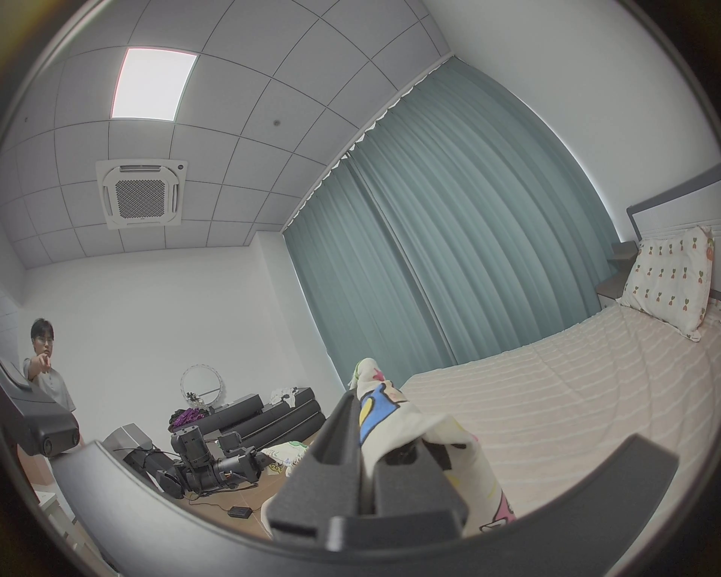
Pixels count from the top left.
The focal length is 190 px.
The distance between the lens and the point at (419, 379) is 1.5 m.
The point at (399, 373) and the point at (300, 348) are 1.3 m apart.
Weighing the point at (469, 213) against the point at (399, 373) for camera distance, the nearer is the point at (469, 213).
The z-distance from the camera to the point at (269, 222) is 2.7 m.
In the real scene, the point at (469, 213) and the point at (269, 222) are separated by 2.7 m, point to point.
From the camera's viewpoint, the closer of the point at (249, 215) and the point at (262, 227) is the point at (249, 215).
